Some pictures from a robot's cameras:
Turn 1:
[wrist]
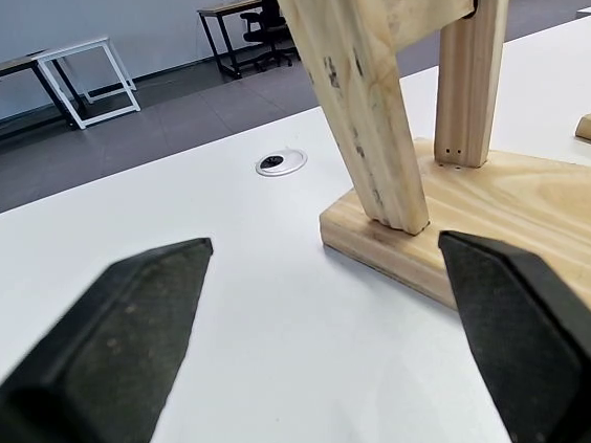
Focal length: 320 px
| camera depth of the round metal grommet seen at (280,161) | 366 mm |
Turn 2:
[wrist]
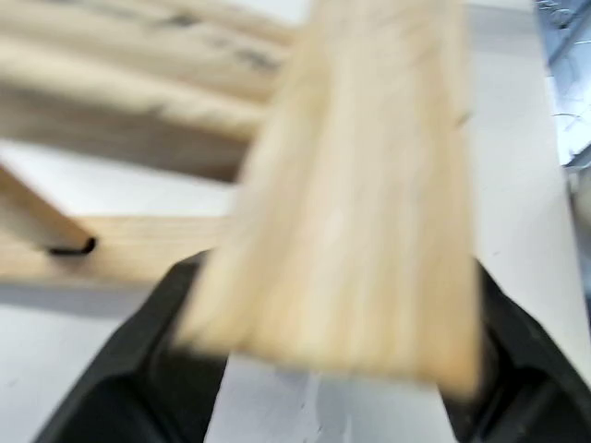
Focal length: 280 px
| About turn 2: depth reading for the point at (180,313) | 62 mm |
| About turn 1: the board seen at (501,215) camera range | 196 mm |
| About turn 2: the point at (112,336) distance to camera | 59 mm |
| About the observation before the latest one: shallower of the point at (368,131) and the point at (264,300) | the point at (368,131) |
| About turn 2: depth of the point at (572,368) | 57 mm |
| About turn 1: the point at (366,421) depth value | 149 mm |
